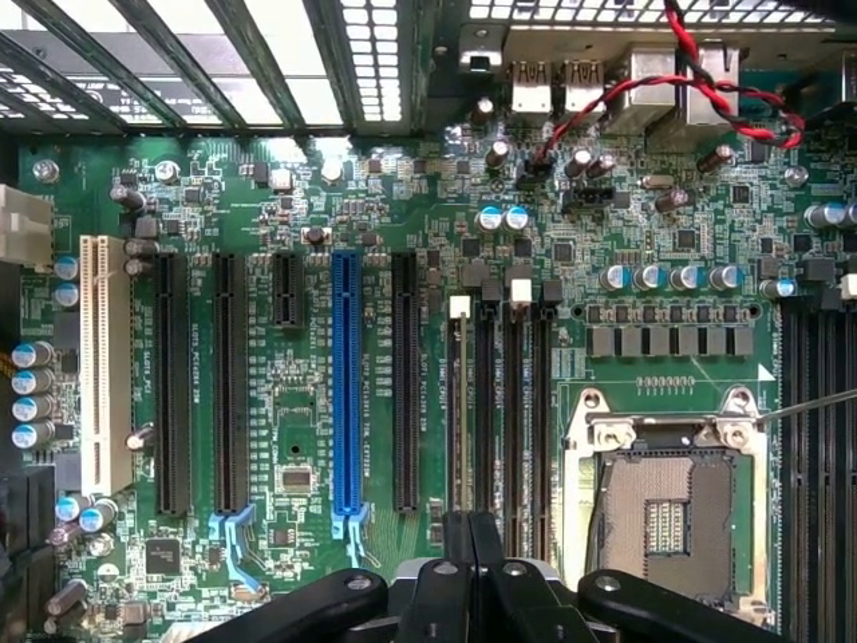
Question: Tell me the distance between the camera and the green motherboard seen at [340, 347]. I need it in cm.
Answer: 18.0

